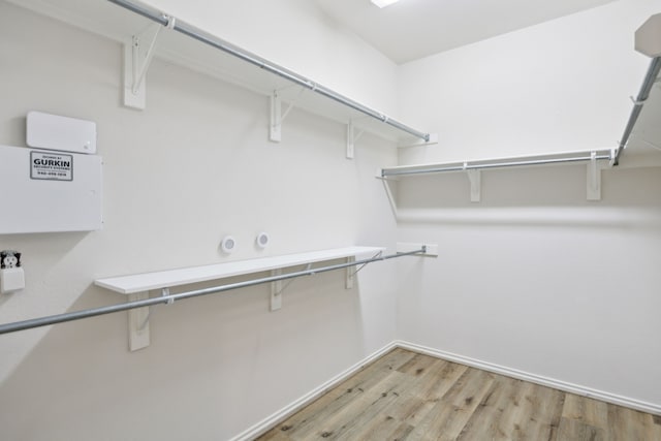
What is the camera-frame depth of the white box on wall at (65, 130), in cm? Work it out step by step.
Edge pixels: (25, 128), (96, 137)
Real size across the view ~ 24.8 cm
Size in pixels = sqrt((96 - 25)**2 + (137 - 128)**2) = 72 px
Focal length ~ 350 px
Depth = focal length * real size / size in pixels = 350 * 24.8 / 72 = 120.6 cm
